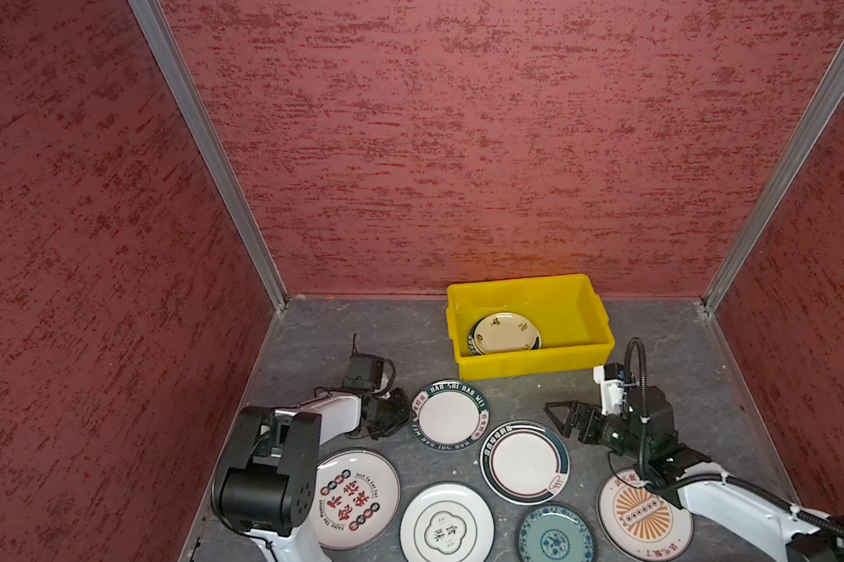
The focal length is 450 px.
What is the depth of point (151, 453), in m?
0.780
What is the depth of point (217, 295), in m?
0.992
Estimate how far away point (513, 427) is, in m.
0.980
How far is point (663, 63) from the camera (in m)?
0.825
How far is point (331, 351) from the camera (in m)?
1.132
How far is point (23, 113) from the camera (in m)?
0.563
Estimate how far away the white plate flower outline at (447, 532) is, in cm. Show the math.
Edge pixels: (399, 532), (495, 532)
Physical size ≈ 17.8 cm
Size in the image = 495 - 399 = 96 px
Distance = focal length × physical size / size in the image = 450 × 17.8 / 96 = 83.4 cm
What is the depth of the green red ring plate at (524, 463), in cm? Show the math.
Edge pixels: (493, 432), (555, 494)
Physical size ≈ 17.8 cm
Size in the image = √((555 - 493)² + (494 - 432)²) = 88 px
Distance = focal length × physical size / size in the image = 450 × 17.8 / 88 = 91.0 cm
